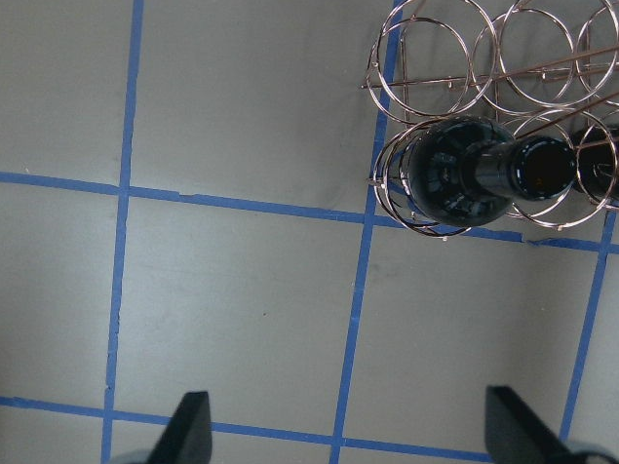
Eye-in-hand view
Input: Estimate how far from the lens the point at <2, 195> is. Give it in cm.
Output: 45.1
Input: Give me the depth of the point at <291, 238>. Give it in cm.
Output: 45.1
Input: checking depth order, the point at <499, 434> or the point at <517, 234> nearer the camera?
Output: point at <499, 434>
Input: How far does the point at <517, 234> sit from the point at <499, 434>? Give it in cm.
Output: 34.9
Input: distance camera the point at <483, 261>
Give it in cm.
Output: 45.0
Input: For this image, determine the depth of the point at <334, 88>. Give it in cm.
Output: 43.0
